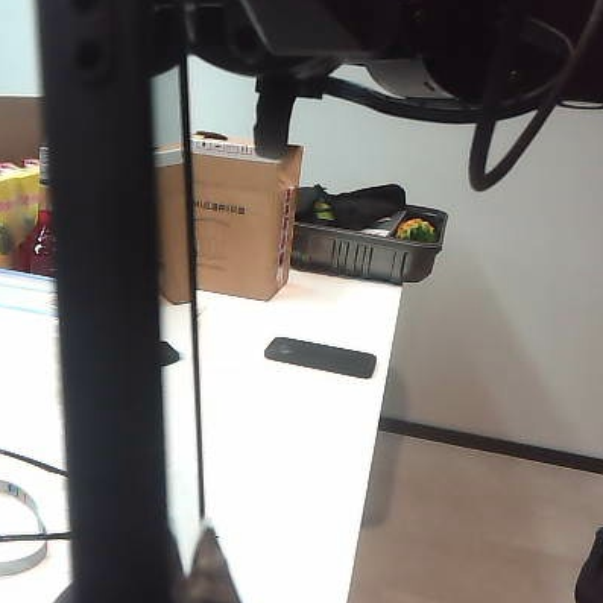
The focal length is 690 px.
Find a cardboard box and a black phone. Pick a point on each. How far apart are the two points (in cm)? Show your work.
Cardboard box: at (243, 189), depth ~ 128.5 cm
Black phone: at (342, 360), depth ~ 105.3 cm
Difference across the image ~ 32.7 cm
Depth difference = 128.5 - 105.3 = 23.2 cm
Straight-line distance = sqrt(difference across the image**2 + depth difference**2) = sqrt(32.7**2 + 23.2**2) = 40.1 cm
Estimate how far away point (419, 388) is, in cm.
233.1
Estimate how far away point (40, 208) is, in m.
1.121
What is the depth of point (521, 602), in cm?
164.5
